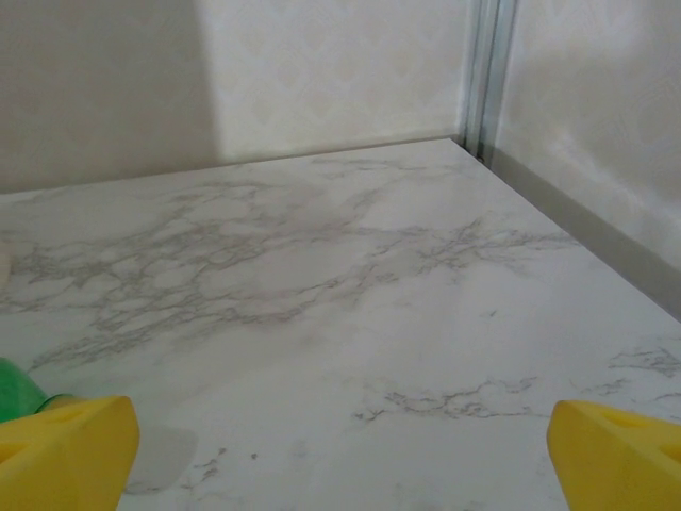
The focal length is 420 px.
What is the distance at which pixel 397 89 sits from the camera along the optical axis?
0.473 metres

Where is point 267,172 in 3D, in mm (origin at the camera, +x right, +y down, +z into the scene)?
(-78, -92, 447)

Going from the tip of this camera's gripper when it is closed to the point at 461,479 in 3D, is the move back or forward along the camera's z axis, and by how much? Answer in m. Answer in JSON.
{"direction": "forward", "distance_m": 0.086}

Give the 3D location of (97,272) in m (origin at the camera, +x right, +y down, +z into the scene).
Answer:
(-0.183, 0.010, 0.313)

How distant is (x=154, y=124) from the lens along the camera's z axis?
438 millimetres

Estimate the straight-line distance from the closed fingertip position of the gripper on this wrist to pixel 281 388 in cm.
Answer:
13.6

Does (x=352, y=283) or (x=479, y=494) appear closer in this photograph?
(x=479, y=494)

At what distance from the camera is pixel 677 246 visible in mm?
294

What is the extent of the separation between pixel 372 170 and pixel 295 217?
0.118 metres

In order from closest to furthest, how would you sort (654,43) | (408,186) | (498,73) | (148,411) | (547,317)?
(148,411)
(547,317)
(654,43)
(408,186)
(498,73)

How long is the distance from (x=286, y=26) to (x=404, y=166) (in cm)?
18.3

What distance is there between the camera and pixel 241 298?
282mm

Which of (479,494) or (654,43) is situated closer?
(479,494)

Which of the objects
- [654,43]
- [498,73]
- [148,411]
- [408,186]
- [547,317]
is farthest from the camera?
[498,73]

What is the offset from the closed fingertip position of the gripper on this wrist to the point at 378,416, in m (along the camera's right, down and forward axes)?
(0.018, 0.042, 0.112)

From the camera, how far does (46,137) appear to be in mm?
425

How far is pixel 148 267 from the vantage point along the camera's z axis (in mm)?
315

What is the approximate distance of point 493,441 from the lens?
0.632 feet

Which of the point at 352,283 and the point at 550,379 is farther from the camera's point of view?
the point at 352,283

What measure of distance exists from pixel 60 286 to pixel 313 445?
228 mm

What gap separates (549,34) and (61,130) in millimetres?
487

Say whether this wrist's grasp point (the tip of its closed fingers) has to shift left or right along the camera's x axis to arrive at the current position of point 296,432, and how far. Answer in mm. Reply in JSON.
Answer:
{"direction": "left", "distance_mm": 22}

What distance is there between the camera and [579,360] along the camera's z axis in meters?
0.228

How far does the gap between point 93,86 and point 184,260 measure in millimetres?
226

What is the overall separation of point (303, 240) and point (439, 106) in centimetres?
27.1

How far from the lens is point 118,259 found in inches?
12.81

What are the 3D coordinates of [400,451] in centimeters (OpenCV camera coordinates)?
(2.8, 8.8, 19.0)
